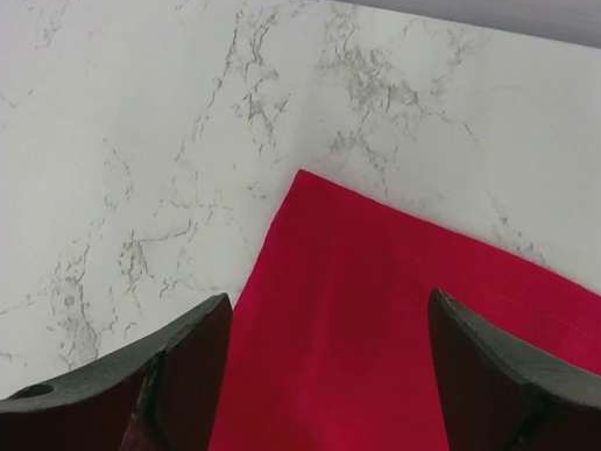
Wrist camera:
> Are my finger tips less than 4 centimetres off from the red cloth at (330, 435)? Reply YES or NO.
NO
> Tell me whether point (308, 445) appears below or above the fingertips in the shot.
below
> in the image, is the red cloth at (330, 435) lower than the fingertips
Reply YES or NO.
YES
